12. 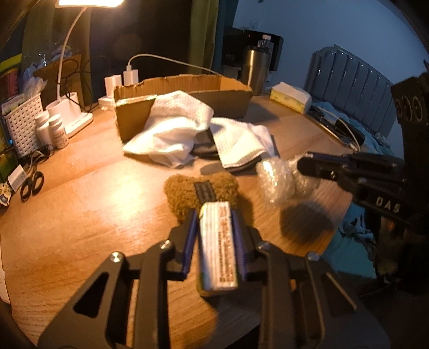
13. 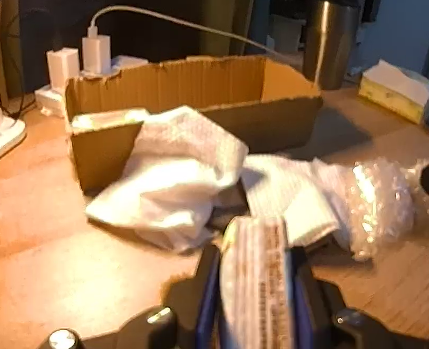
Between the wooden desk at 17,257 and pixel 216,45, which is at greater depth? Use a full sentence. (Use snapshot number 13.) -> Of the two, the wooden desk at 17,257 and pixel 216,45, the farther is pixel 216,45.
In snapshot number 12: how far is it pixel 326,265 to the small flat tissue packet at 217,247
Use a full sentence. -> The Euclidean distance from pixel 326,265 to the small flat tissue packet at 217,247 measures 6.6 centimeters.
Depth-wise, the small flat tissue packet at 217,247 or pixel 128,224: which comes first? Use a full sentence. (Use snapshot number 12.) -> For the small flat tissue packet at 217,247 versus pixel 128,224, closer to the camera is the small flat tissue packet at 217,247.
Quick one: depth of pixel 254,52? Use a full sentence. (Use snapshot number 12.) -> The depth of pixel 254,52 is 37.5 centimeters.
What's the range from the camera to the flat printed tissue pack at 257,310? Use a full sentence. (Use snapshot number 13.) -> The distance from the camera to the flat printed tissue pack at 257,310 is 9.0 centimeters.
